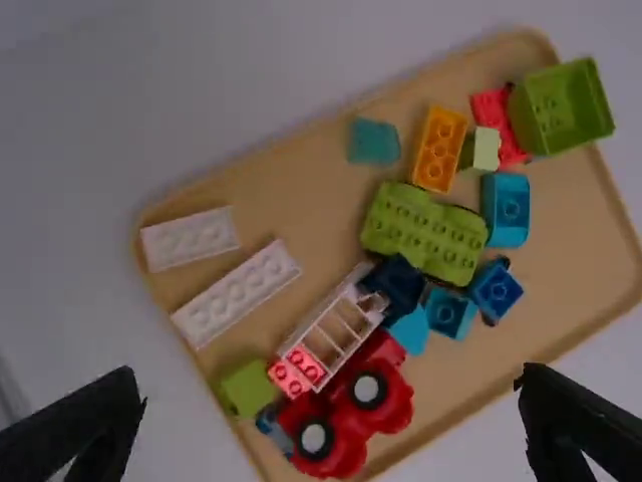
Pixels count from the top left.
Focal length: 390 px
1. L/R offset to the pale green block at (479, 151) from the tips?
right: 12.0 cm
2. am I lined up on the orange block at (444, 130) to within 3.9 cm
no
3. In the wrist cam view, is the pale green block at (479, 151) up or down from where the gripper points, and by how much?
up: 0.2 cm
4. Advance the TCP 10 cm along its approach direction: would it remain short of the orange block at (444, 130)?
yes
